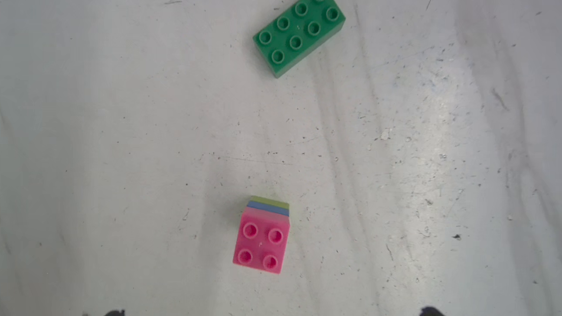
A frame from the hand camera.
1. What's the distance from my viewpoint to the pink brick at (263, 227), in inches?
Roughly 7.0 in
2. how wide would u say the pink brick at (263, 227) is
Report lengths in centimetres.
Roughly 3.0 cm
